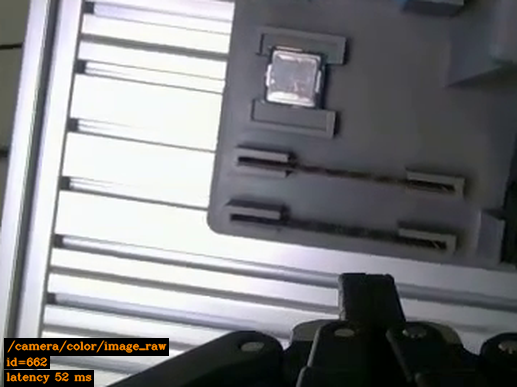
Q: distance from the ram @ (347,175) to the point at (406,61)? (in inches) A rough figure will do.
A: 3 inches
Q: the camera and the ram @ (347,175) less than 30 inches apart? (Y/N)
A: Y
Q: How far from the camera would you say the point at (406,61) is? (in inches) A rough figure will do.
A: 14 inches
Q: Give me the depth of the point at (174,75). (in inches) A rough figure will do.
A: 15 inches
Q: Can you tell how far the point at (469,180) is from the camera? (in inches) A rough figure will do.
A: 14 inches
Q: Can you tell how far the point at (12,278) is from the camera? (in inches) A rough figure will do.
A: 16 inches
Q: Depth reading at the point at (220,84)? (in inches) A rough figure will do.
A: 15 inches
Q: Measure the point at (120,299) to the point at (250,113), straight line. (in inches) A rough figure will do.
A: 6 inches
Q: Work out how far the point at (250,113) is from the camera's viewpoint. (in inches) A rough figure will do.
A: 14 inches
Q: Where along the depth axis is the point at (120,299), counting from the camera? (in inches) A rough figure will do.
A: 16 inches
